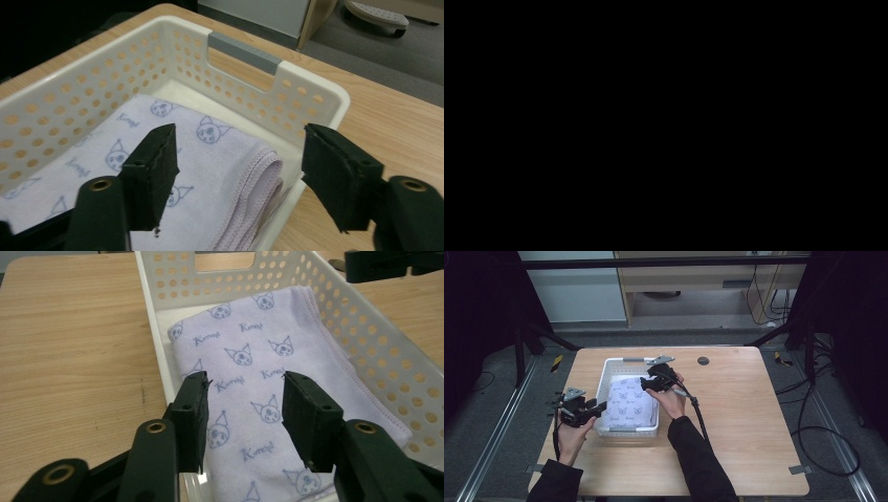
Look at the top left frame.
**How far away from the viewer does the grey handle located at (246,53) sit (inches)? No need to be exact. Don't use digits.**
eight inches

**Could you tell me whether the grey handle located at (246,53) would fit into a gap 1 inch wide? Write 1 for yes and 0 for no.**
1

